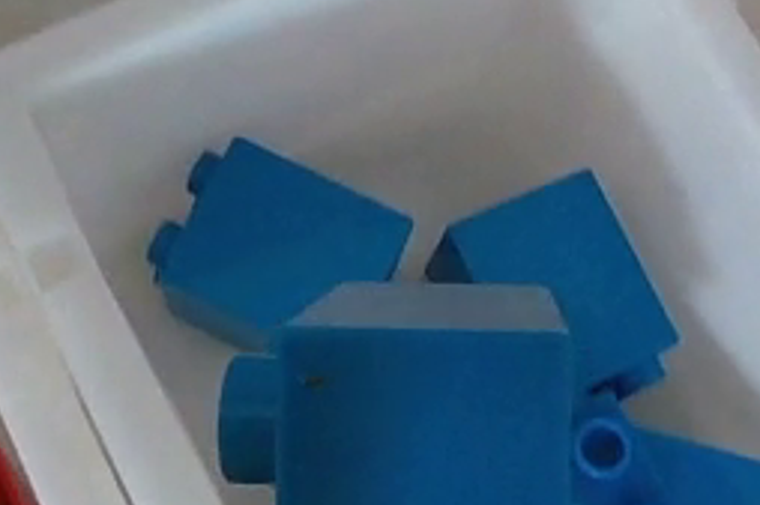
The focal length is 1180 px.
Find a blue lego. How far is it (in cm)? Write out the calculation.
Location: (276, 231)
Edge pixels: (230, 342), (313, 170)
Span in the image = √((313 − 230)² + (342 − 170)²) = 191 px
True span ≈ 3.7 cm
Depth = focal length × true span / span in the image = 1180 × 3.7 / 191 = 22.9 cm
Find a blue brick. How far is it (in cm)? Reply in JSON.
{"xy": [423, 425], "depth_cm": 7.7}
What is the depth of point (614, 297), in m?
0.223
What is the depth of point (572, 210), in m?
0.228
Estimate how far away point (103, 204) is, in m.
0.229
